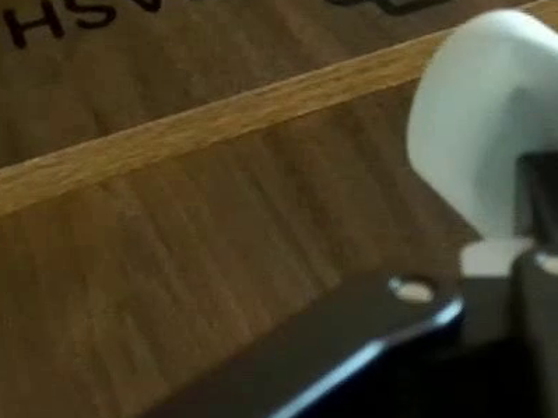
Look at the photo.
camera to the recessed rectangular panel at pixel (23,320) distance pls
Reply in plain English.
The recessed rectangular panel at pixel (23,320) sits about 27.4 cm away.

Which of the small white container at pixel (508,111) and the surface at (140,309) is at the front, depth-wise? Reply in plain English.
The small white container at pixel (508,111) is closer.

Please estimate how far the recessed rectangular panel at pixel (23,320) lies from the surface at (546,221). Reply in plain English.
approx 16.9 cm

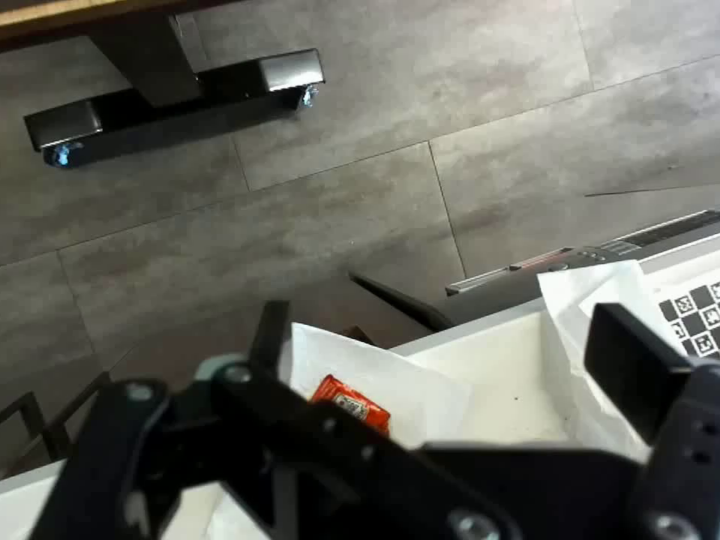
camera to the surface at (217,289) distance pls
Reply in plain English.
The surface at (217,289) sits about 123.8 cm away.

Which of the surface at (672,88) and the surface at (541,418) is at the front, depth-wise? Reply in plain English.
The surface at (541,418) is closer.

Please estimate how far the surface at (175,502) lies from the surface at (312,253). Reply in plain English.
approx 117.0 cm

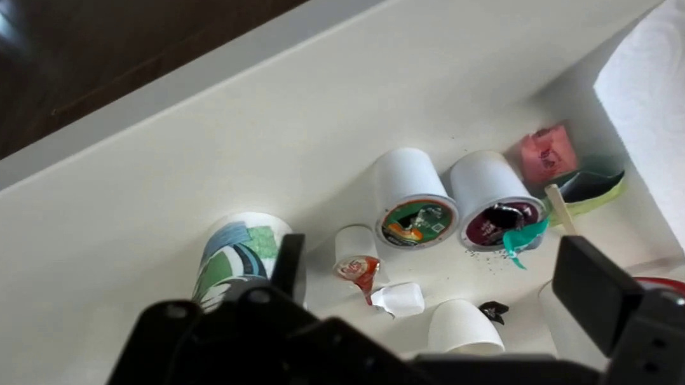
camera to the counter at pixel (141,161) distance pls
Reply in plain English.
The counter at pixel (141,161) sits about 26.1 cm away.

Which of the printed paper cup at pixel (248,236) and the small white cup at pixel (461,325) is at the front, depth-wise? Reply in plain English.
The printed paper cup is closer.

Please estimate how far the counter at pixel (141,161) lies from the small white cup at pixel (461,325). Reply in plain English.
approx 28.1 cm

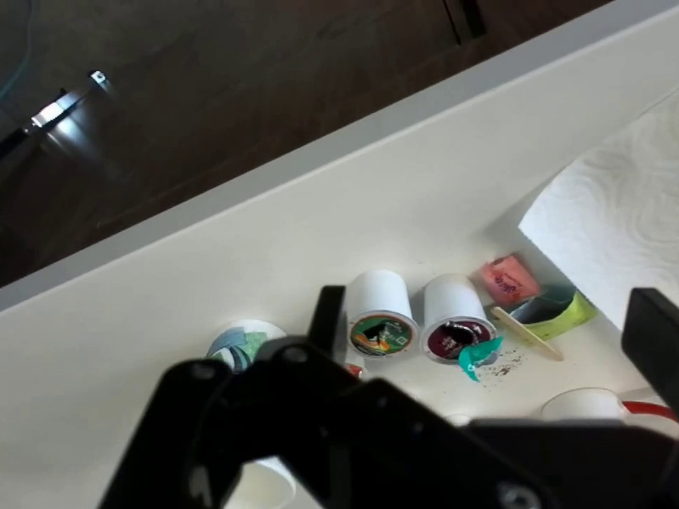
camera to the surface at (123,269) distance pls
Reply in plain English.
The surface at (123,269) sits about 36.3 cm away.

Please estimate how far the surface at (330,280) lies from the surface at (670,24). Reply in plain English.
approx 24.3 cm

